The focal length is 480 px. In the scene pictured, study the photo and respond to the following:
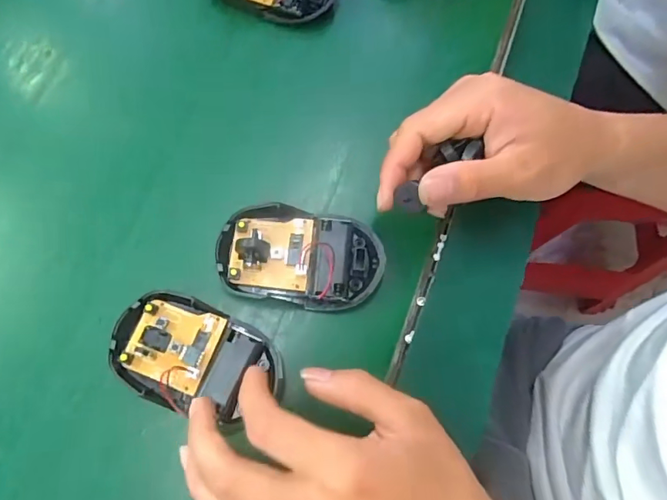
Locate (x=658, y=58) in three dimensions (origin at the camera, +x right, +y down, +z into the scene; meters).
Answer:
(0.340, -0.200, 0.537)

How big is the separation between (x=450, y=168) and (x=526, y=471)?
0.26 meters

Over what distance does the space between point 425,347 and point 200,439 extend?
137 millimetres

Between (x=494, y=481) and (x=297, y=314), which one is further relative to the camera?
(x=494, y=481)

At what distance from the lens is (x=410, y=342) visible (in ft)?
0.95

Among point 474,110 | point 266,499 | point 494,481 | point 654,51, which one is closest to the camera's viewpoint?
point 266,499

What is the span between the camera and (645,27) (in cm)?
55.9

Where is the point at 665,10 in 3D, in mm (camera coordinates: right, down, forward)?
(356, -258, 554)

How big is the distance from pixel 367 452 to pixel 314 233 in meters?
0.13

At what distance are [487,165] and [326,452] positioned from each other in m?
0.16

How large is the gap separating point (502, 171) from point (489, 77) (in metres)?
0.05

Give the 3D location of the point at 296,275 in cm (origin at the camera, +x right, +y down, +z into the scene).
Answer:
(-2.2, 1.5, 28.3)

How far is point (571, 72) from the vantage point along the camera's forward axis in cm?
35.4

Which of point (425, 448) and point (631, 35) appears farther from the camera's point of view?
point (631, 35)

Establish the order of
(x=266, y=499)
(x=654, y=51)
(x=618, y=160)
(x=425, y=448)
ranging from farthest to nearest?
(x=654, y=51) → (x=618, y=160) → (x=425, y=448) → (x=266, y=499)

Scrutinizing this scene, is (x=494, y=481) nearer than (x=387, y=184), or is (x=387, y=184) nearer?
(x=387, y=184)

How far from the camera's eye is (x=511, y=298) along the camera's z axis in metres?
0.30

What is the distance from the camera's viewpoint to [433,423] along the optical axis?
0.23 m

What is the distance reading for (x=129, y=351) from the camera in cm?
26.2

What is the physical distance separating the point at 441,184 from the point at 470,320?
0.09 m

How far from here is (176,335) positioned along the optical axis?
0.878 ft

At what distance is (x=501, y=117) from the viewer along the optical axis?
253 mm

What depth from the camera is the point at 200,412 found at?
23.7 cm
